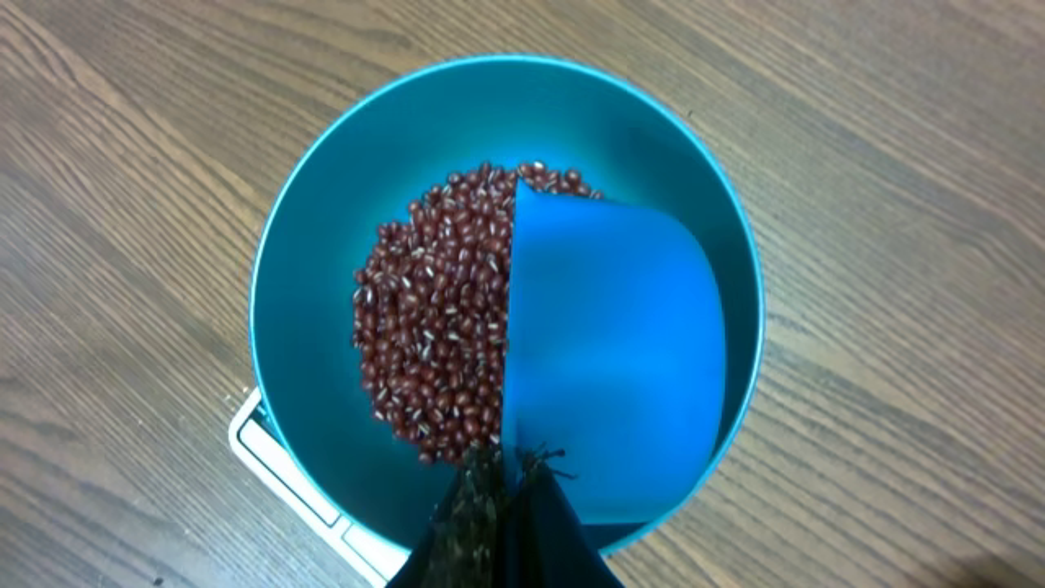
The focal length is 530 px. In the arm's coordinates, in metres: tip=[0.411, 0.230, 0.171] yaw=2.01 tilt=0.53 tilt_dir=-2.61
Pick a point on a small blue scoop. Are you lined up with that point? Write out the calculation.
Small blue scoop: at (613, 360)
Where the gripper would land: (537, 393)
Offset right in the image ~ 0.018 m
Offset up in the image ~ 0.022 m
Image right, in the arm's axes = (cos(yaw), sin(yaw)) = (cos(2.01), sin(2.01)) = (-0.425, 0.905)
Image up, in the arm's axes = (-sin(yaw), cos(yaw)) = (-0.905, -0.425)
Move = offset right * image right + offset up * image up = 0.018 * (-0.425, 0.905) + 0.022 * (-0.905, -0.425) = (-0.028, 0.007) m
Target = tip + move = (0.411, 0.230) + (-0.028, 0.007) = (0.383, 0.237) m
Distance to move = sqrt((-0.028)**2 + 0.007**2) = 0.029 m
Lined up (within 0.02 m)? 0.029 >= 0.02, so no
